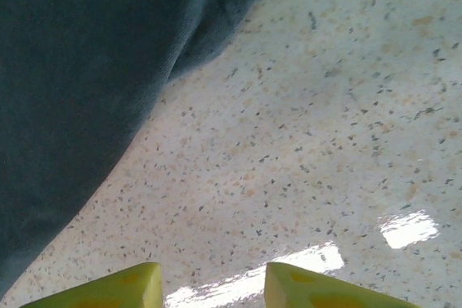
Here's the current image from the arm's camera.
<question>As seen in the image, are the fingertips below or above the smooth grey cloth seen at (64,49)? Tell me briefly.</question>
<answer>In the image, the fingertips are below the smooth grey cloth seen at (64,49).</answer>
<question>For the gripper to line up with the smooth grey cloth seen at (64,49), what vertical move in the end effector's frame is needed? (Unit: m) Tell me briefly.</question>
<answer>Estimate: 0.05 m up.</answer>
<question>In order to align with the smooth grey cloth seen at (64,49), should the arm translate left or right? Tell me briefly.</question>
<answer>Left.</answer>
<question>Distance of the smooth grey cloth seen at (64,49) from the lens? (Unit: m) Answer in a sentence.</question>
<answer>That's 0.17 m.</answer>
